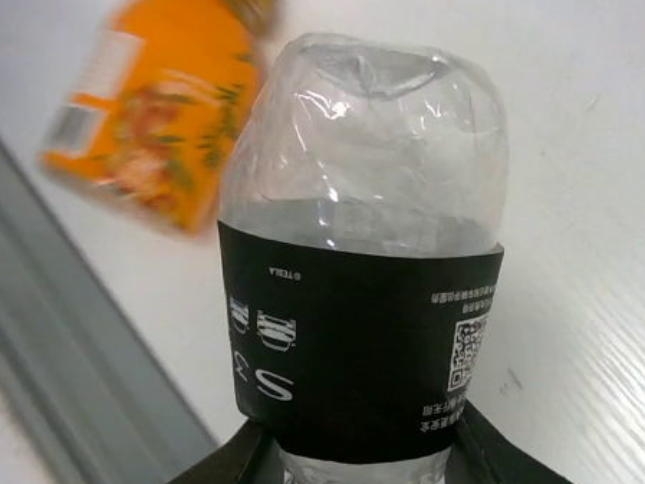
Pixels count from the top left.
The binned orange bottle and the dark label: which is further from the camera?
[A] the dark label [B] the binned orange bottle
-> B
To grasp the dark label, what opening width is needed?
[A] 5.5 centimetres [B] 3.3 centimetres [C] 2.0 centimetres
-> A
